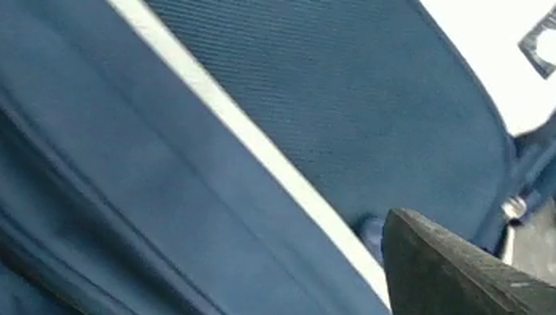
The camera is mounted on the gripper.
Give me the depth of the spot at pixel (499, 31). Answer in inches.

12.8 in.

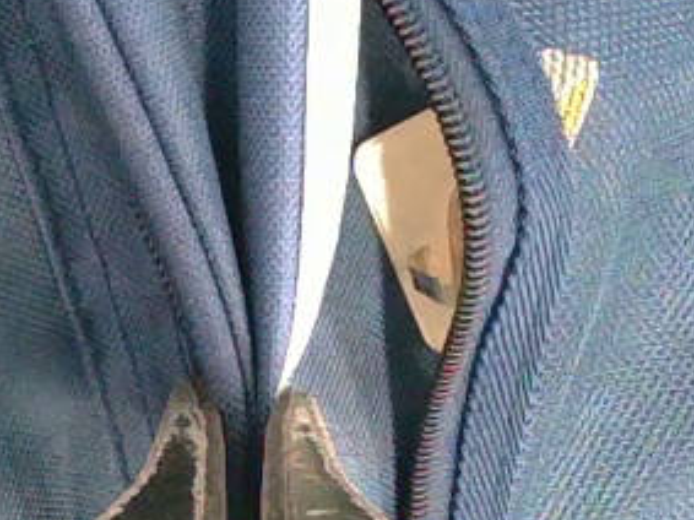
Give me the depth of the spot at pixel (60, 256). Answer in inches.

5.9 in.

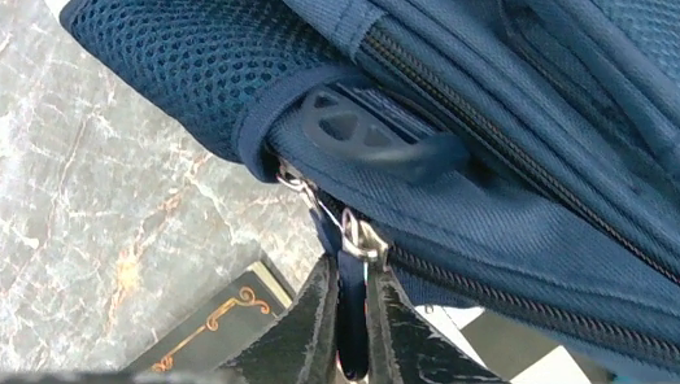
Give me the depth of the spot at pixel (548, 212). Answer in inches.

4.7 in.

